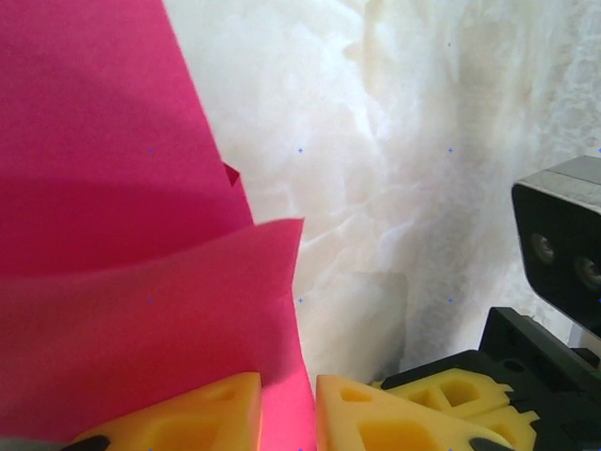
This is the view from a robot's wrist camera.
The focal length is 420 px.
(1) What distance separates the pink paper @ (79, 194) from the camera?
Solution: 5.6 cm
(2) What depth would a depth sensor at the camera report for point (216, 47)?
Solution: 7.4 cm
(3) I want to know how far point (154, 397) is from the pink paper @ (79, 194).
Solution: 3.7 cm
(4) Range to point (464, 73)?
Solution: 14.8 cm
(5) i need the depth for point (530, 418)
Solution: 10.9 cm
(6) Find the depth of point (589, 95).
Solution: 30.8 cm
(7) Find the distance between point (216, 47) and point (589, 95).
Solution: 32.7 cm
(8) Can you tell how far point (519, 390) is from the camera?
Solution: 12.0 cm
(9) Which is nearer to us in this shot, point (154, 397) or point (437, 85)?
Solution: Point (154, 397)
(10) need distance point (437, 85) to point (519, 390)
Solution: 9.5 cm
